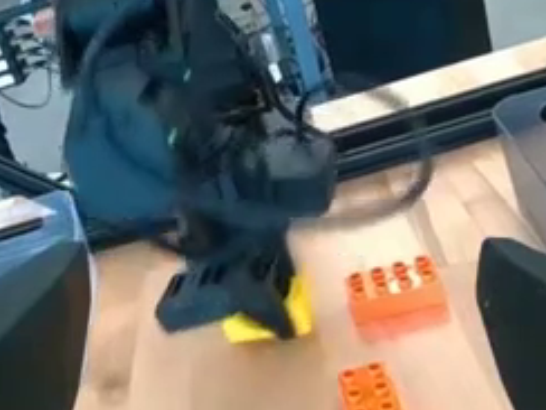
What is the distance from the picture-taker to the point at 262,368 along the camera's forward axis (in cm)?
51.4

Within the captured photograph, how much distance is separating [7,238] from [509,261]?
632 mm

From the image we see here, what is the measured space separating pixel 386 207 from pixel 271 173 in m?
0.244

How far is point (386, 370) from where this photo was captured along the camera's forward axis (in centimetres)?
45.5

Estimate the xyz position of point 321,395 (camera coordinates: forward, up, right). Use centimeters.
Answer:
(48.0, -12.2, 3.0)

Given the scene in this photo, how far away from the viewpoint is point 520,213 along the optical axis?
58.6 centimetres

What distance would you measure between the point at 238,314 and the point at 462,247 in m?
0.188

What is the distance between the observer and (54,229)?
0.662m

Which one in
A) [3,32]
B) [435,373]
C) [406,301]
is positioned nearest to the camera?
[435,373]

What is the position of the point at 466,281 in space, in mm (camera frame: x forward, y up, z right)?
(536, -54, 138)

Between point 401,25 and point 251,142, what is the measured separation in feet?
7.403

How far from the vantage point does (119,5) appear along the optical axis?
37.3 centimetres

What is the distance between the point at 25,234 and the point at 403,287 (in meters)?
0.354

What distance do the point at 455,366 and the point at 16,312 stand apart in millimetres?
428

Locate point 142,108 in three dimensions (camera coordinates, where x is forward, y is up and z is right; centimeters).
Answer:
(36.7, 5.0, -6.8)

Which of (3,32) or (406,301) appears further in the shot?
(3,32)

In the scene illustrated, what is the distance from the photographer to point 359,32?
2.666 meters

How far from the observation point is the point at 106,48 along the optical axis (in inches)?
14.76

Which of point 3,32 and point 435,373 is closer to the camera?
point 435,373

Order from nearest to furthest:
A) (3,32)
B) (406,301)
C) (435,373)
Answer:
(435,373) < (406,301) < (3,32)

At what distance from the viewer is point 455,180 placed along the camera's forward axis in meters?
0.651

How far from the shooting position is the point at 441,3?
95.96 inches
